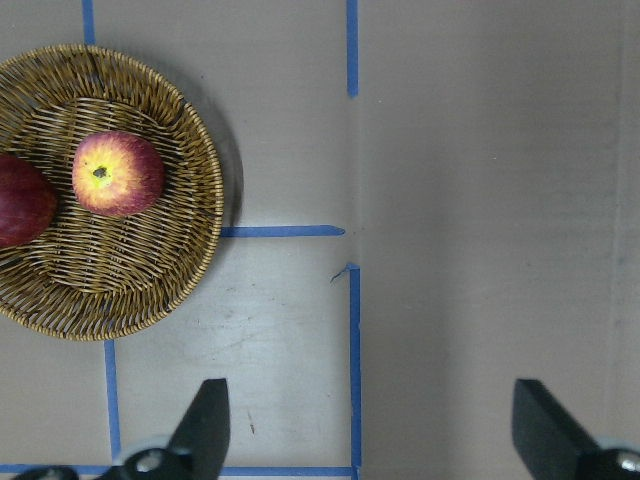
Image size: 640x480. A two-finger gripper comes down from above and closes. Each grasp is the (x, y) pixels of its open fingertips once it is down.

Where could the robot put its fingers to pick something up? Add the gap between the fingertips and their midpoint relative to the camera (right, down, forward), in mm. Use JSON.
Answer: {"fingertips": [[115, 225], [125, 122]], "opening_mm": 86, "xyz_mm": [-171, -54, 388]}

